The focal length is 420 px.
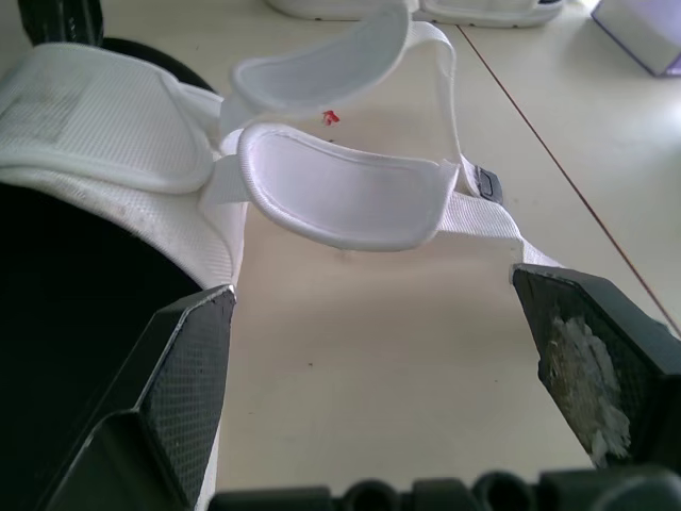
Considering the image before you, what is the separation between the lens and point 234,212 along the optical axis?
0.15 meters

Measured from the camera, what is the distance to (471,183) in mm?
208

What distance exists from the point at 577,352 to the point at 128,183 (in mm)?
126

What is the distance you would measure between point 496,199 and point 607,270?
0.06 metres

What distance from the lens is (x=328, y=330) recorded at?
0.486 ft

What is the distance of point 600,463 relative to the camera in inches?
2.72

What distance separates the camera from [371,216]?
0.13 metres

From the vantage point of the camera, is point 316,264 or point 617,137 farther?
point 617,137

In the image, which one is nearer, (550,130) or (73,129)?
(73,129)

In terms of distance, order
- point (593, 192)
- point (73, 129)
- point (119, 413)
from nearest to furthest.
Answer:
point (119, 413), point (73, 129), point (593, 192)

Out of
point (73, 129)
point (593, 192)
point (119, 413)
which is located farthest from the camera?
point (593, 192)

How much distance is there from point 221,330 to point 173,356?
2.4cm

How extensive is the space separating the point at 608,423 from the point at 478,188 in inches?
6.23

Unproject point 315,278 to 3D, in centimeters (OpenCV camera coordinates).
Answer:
(-1.0, 0.8, 15.9)

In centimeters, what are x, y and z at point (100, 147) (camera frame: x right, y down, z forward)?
(-7.4, -3.3, 12.6)

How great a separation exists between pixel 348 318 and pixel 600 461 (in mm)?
93

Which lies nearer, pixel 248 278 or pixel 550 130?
pixel 248 278

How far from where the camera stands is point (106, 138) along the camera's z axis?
0.13 m

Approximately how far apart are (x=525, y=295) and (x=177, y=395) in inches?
3.06

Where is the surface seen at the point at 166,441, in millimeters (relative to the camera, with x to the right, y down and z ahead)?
(-27, 28, 63)

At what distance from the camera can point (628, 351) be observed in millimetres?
61

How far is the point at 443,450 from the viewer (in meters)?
0.13

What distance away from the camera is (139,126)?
0.458 feet
